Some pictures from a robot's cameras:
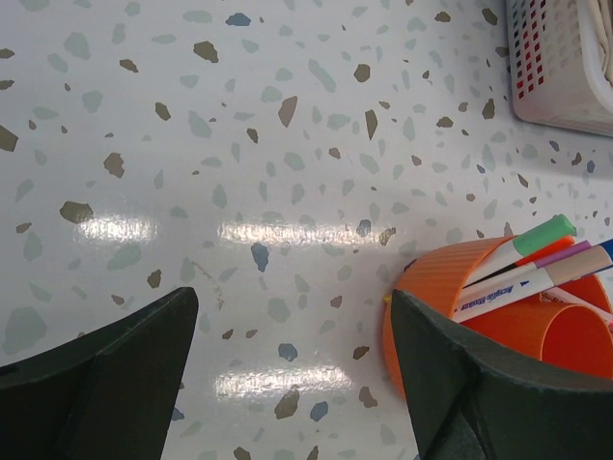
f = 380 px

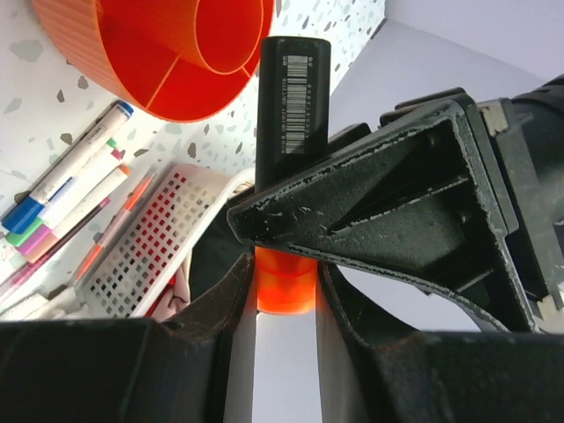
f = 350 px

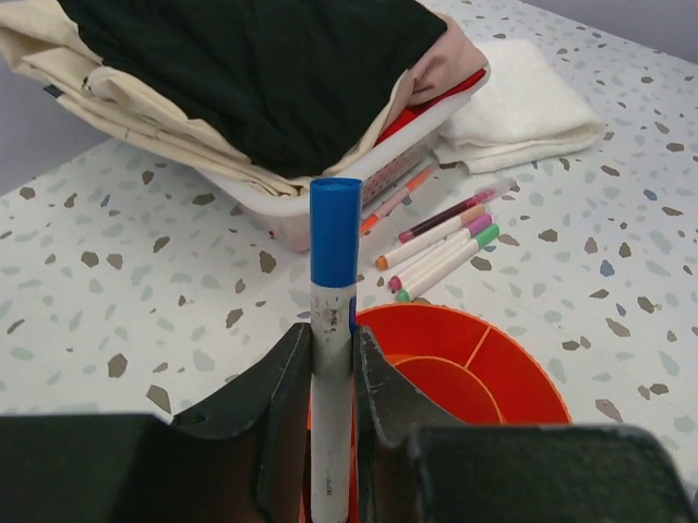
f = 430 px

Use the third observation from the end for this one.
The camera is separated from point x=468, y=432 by 2.9 inches.
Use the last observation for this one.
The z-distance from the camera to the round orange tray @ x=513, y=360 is 9.2 inches.
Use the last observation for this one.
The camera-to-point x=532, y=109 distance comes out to 18.0 inches.
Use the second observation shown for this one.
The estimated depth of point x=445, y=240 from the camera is 5.0 inches.
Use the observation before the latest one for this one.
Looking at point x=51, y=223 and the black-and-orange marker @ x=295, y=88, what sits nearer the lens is the black-and-orange marker @ x=295, y=88.
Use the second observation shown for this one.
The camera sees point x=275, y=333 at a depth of 25.3 inches.
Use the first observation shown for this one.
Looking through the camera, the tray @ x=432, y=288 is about 9.4 inches away.
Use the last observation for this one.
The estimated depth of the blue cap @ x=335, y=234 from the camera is 4.7 inches.
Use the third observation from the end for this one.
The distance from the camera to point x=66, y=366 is 2.9 inches.
